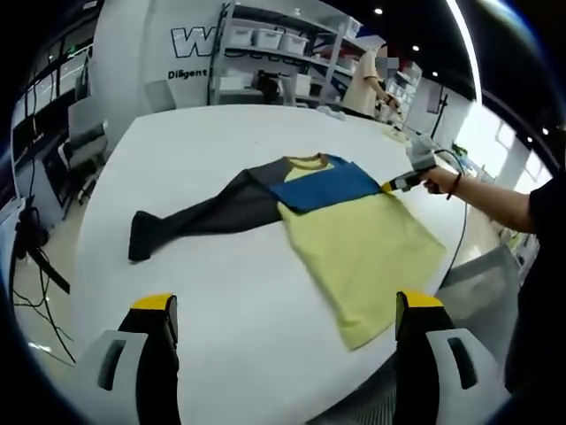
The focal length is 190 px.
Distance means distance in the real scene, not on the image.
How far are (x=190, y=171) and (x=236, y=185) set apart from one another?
0.128m

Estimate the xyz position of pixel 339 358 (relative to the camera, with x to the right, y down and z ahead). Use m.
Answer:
(0.061, 0.172, 0.166)

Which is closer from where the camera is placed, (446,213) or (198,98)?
(446,213)

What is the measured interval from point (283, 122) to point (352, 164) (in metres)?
0.398

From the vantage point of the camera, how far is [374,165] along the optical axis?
61.3 centimetres

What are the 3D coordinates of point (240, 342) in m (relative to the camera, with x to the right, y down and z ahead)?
(-0.052, 0.143, 0.166)

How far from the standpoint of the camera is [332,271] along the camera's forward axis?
0.257m

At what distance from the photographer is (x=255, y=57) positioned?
196.6 cm

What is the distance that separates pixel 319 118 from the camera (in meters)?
0.997

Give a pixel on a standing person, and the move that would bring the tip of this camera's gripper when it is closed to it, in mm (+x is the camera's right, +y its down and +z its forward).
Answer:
(367,80), offset (714, -1222, 1126)

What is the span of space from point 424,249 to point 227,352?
41.6 centimetres

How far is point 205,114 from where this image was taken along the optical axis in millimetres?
722

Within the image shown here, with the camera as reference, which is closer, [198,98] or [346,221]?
[346,221]

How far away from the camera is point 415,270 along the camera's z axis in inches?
11.11

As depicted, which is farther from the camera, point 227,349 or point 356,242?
point 356,242

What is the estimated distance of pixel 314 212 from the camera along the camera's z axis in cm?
34.5

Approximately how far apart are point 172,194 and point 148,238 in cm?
11.8

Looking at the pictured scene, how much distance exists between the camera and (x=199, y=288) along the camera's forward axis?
202 millimetres
